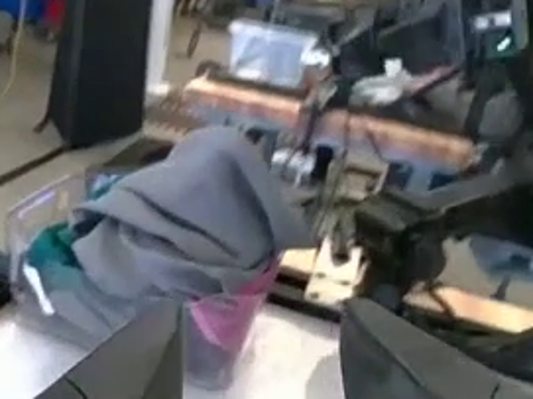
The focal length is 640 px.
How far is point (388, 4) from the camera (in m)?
0.53
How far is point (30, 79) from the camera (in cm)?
479.1
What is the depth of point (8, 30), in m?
4.99
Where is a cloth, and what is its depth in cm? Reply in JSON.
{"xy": [187, 232], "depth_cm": 53.7}
